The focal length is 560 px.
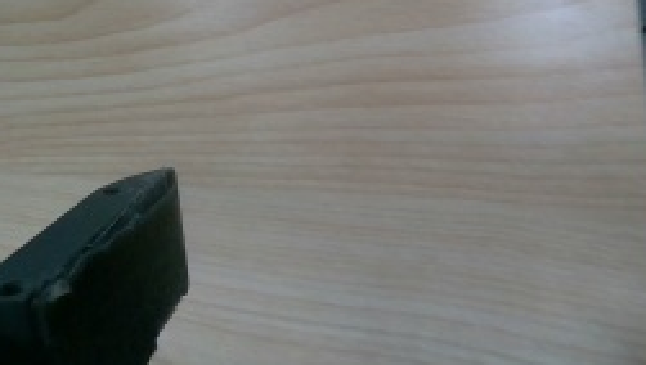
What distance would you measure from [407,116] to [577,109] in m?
0.046

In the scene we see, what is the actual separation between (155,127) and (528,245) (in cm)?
11.6

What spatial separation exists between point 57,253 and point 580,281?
0.099 m

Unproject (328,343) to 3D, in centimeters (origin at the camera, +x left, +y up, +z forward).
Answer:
(-0.2, -3.5, 12.3)

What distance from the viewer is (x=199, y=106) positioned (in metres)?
0.178

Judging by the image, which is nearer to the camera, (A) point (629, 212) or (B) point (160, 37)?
(A) point (629, 212)

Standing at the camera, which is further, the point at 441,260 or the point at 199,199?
the point at 199,199

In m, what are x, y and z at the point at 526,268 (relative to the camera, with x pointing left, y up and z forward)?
(-0.045, -0.019, 0.121)

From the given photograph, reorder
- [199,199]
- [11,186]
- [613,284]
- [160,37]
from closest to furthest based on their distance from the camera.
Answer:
[613,284], [199,199], [11,186], [160,37]

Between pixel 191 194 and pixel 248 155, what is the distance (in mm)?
18

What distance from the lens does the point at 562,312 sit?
113mm

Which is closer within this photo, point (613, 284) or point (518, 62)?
point (613, 284)

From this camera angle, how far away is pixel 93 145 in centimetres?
17.9

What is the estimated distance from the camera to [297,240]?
0.140m

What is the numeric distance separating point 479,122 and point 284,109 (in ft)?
0.190

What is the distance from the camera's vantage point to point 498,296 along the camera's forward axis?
0.389 ft

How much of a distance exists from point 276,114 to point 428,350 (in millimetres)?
84

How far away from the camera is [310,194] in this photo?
148 mm

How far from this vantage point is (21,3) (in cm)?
24.3

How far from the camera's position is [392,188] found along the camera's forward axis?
0.466ft

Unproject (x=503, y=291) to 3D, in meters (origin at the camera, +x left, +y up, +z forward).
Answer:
(-0.039, -0.024, 0.119)

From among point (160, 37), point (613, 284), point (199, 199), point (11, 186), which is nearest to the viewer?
point (613, 284)

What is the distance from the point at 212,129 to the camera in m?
0.171
